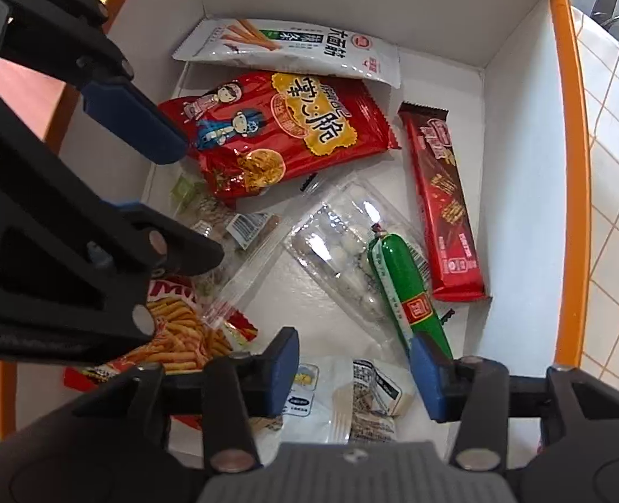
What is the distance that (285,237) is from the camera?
0.243 m

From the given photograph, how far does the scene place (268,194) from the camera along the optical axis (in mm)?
235

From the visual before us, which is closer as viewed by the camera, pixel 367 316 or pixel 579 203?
pixel 579 203

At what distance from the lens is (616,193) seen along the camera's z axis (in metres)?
0.258

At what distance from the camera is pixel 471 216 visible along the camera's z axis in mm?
250

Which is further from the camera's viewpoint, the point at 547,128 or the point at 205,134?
the point at 205,134

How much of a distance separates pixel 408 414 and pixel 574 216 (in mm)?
147

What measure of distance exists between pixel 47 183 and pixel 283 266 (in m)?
0.178

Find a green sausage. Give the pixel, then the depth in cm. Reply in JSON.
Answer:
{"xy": [408, 294], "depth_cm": 20.3}

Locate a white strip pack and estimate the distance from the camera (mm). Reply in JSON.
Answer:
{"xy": [295, 49], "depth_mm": 225}

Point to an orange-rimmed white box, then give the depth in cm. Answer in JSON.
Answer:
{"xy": [566, 115], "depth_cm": 15.5}

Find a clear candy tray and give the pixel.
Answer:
(335, 245)

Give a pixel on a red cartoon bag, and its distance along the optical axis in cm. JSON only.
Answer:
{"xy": [284, 132], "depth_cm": 22.3}

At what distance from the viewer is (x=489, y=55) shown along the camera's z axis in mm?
247

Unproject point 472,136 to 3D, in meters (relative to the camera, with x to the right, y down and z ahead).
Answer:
(0.108, -0.077, 0.257)

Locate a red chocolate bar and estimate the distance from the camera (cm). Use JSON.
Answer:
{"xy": [444, 205], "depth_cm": 22.3}

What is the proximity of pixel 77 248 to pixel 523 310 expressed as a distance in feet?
0.587

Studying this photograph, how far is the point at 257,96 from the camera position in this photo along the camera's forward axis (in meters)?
0.229

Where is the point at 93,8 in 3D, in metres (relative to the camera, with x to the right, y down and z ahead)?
(-0.079, -0.083, 0.115)

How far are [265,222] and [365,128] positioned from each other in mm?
79

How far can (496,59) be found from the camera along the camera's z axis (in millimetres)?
242

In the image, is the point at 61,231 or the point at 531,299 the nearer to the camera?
the point at 61,231

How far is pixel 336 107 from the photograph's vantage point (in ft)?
0.759
